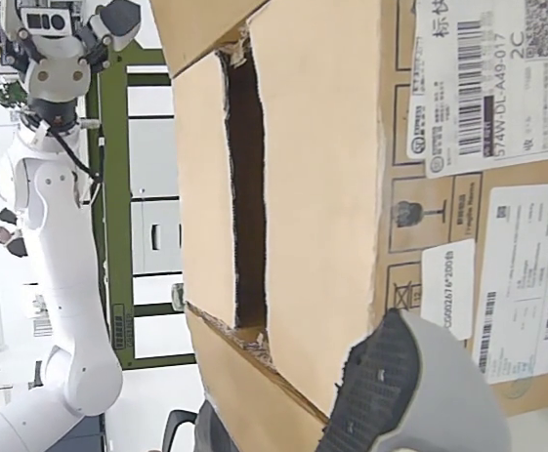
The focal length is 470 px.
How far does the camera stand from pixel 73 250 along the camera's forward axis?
0.574m

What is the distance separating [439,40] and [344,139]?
0.173 ft

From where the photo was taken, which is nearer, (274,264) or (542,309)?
(542,309)

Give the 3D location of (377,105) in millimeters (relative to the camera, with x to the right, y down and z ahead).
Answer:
(40, -48, 219)

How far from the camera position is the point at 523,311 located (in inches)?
10.63

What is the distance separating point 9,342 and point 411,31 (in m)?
7.529

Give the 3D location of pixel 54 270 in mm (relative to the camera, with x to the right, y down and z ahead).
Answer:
(-283, 52, 559)

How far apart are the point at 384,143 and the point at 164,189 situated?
1958 millimetres

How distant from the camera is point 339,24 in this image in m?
0.240

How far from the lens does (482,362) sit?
26.2 cm

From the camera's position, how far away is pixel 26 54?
1.516 ft

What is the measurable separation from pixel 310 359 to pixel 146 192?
6.189 ft

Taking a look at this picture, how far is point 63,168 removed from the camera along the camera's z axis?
55.4 cm

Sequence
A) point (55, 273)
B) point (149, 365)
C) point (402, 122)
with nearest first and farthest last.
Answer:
point (402, 122) → point (55, 273) → point (149, 365)

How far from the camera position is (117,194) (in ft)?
2.924

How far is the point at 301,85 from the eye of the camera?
276 millimetres

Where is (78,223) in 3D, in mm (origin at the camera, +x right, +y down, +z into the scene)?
(-252, -9, 577)

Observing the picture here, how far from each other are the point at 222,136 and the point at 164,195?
1779 mm

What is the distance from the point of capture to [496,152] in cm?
24.9

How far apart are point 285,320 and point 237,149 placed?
14.4 cm

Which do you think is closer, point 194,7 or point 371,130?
point 371,130

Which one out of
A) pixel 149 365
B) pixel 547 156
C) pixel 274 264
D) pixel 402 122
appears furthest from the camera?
pixel 149 365

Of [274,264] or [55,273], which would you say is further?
[55,273]
